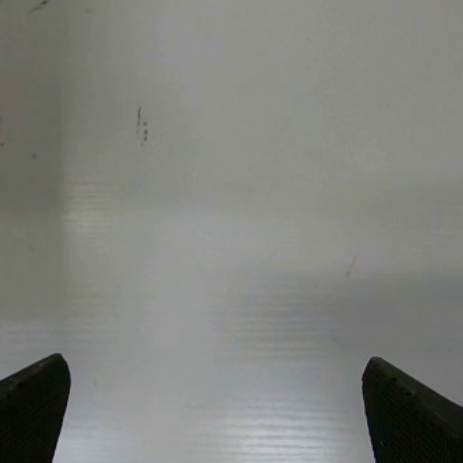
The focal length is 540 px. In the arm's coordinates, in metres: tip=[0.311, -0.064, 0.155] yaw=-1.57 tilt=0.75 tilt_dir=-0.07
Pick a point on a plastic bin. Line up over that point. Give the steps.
Plastic bin: at (221, 189)
Spot straight below the gripper: (209, 301)
Error right in the image ≈ 0.006 m
Error up in the image ≈ 0.059 m
Image right, in the arm's axes = (cos(yaw), sin(yaw)) = (cos(-1.57), sin(-1.57)) = (0.001, -1.000)
Image up, in the arm's axes = (-sin(yaw), cos(yaw)) = (1.000, 0.001)
Move = error right × image right + error up × image up = 0.006 × (0.001, -1.000) + 0.059 × (1.000, 0.001) = (0.059, -0.006) m
New position = tip + move = (0.311, -0.064) + (0.059, -0.006) = (0.370, -0.070) m
Distance to move = √(0.059² + (-0.006)²) = 0.059 m
Lined up to begin with (within 0.02 m)? 0.059 ≥ 0.02, so no
